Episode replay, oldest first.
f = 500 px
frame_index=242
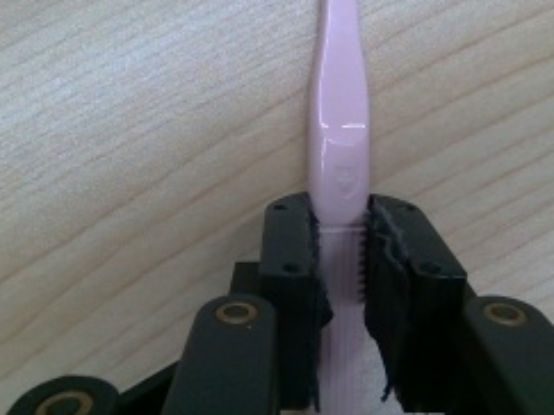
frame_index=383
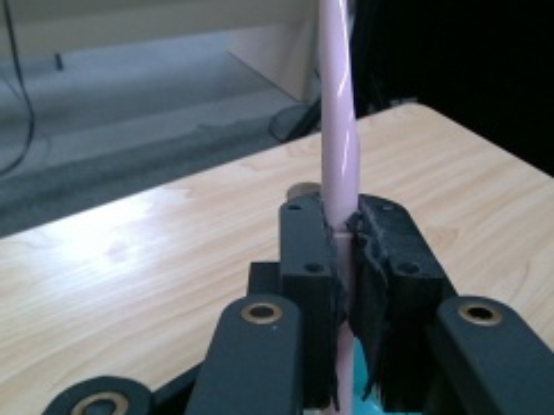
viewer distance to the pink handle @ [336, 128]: 3.8 in.
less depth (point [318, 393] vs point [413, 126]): Point [318, 393].
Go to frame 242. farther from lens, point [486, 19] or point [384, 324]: Point [486, 19].
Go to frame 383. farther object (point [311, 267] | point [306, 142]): Point [306, 142].
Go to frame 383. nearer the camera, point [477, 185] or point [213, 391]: Point [213, 391].
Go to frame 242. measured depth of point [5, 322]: 4.2 in.
